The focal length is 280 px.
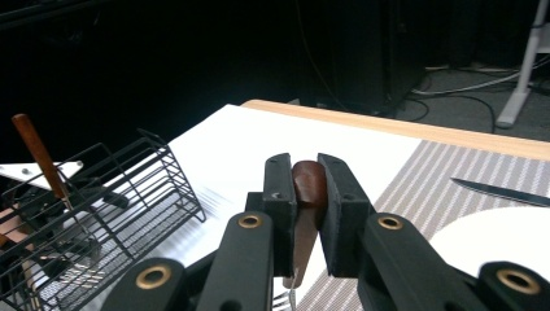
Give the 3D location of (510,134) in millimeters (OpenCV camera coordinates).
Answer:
(1195, -107, 1416)

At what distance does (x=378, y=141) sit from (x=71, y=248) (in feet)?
1.559

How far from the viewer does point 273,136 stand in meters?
0.559

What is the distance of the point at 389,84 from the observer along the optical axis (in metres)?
1.586

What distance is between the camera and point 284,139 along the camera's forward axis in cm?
54.2

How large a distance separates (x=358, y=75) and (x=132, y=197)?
1431 millimetres

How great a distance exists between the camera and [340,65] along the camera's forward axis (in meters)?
1.621

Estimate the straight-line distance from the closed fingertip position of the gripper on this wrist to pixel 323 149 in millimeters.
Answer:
377

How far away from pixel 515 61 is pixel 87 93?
97.10 inches

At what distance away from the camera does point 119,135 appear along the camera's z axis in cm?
108.8

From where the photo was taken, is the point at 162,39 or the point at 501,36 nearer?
the point at 162,39

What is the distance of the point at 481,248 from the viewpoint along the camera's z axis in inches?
9.83

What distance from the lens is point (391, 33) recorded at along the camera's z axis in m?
1.438

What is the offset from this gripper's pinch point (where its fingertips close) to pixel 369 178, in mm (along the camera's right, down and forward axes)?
(124, 26, 285)

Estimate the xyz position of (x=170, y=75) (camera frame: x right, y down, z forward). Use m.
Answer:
(-0.437, -0.335, 1.183)

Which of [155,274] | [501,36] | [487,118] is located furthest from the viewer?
[501,36]

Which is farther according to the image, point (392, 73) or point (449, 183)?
point (392, 73)

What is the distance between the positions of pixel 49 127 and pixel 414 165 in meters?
1.083

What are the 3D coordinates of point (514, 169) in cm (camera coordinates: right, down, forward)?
(29.7, 1.7, 34.6)

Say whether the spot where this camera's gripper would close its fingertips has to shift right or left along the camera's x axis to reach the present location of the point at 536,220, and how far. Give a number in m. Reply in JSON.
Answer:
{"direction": "right", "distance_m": 0.225}

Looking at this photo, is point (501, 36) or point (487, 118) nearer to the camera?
point (487, 118)

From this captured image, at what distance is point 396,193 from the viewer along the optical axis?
0.362m

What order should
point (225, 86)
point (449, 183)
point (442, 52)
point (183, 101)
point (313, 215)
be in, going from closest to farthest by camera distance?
1. point (313, 215)
2. point (449, 183)
3. point (183, 101)
4. point (225, 86)
5. point (442, 52)

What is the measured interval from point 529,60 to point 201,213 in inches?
75.50

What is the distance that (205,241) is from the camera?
1.238 ft

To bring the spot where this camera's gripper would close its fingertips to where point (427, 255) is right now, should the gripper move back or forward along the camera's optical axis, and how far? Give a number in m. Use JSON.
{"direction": "back", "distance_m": 0.055}

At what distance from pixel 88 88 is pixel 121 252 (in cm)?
81.7
